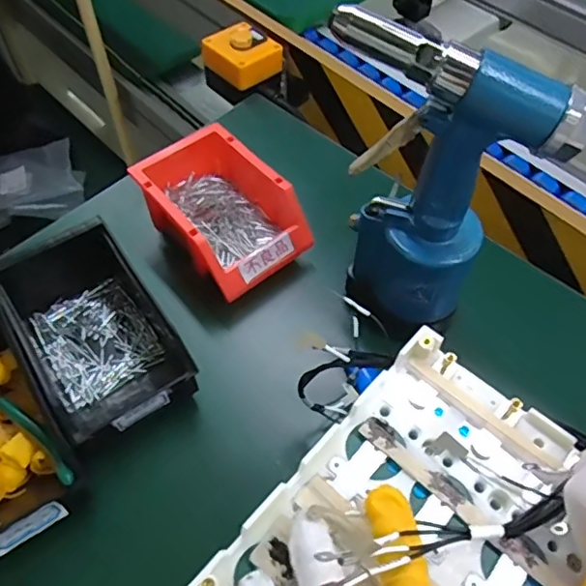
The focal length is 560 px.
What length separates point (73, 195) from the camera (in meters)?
1.459

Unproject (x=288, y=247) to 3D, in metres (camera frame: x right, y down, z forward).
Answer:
(-0.004, -0.044, 0.536)

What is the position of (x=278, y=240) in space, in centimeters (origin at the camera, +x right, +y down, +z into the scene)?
(-1.4, -5.0, 53.2)

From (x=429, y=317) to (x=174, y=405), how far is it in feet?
0.756

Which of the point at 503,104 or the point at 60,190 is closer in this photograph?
the point at 503,104

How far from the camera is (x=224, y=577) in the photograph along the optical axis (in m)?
0.269

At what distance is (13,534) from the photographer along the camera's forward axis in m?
0.390

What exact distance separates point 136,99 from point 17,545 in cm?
117.4

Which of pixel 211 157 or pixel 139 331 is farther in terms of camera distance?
pixel 211 157

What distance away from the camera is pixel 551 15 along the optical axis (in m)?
0.976

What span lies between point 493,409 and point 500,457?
2.8cm

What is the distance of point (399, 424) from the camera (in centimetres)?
31.6

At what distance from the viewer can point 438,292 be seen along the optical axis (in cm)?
45.6

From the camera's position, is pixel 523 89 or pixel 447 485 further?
pixel 523 89

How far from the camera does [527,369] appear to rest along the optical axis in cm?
60.8

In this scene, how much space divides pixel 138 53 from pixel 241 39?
76.7 cm

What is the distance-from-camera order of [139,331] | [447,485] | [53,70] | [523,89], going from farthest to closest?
1. [53,70]
2. [139,331]
3. [523,89]
4. [447,485]

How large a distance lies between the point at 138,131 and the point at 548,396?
1.185 metres

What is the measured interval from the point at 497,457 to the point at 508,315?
1.074ft

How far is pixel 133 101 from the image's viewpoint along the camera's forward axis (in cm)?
137.3

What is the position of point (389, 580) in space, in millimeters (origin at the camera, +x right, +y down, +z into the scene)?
(40, 120, 233)

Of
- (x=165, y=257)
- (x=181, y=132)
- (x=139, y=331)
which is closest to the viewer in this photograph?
(x=139, y=331)

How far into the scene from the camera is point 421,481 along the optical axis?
0.294 meters
